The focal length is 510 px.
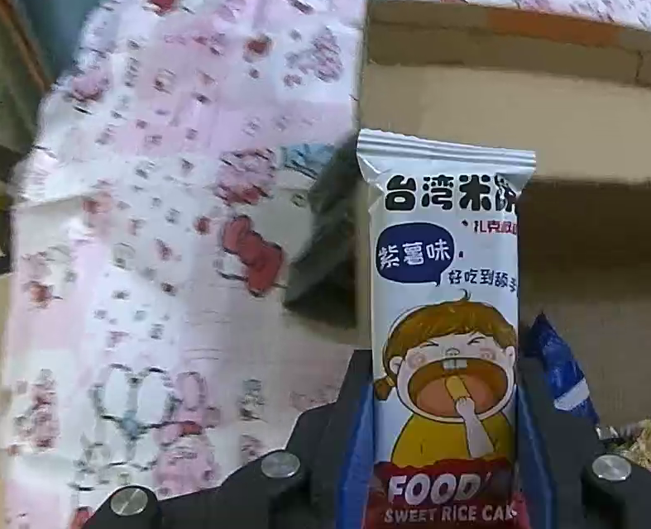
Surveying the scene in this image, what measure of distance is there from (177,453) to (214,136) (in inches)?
9.27

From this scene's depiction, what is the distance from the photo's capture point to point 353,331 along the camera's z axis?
0.303 metres

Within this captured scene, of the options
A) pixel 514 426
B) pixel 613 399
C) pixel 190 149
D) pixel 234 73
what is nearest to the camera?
pixel 514 426

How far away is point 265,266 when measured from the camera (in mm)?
325

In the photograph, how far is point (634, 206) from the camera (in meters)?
0.202

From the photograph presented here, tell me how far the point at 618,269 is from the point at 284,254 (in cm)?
21.2

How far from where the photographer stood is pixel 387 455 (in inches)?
3.98

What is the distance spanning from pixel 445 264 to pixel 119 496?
0.079 meters

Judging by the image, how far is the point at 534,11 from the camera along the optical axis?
300 mm

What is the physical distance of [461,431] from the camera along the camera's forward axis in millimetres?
99

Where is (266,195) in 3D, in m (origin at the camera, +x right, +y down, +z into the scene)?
(-0.042, -0.047, 0.351)

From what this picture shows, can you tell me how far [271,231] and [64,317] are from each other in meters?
0.159

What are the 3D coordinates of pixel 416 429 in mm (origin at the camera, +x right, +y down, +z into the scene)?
(18, 34, 101)

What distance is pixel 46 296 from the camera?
0.331 m

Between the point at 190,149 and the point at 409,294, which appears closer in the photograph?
the point at 409,294

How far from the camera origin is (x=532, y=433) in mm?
85

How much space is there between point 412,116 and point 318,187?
88 millimetres

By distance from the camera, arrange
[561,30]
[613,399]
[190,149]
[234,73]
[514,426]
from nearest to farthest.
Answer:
1. [514,426]
2. [613,399]
3. [561,30]
4. [190,149]
5. [234,73]

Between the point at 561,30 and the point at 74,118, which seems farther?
the point at 74,118

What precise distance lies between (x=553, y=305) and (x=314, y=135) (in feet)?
0.711

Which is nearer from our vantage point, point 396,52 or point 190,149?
point 396,52

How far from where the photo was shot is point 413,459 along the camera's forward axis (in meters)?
0.100

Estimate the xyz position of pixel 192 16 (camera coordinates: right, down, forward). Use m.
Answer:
(-0.144, -0.241, 0.456)
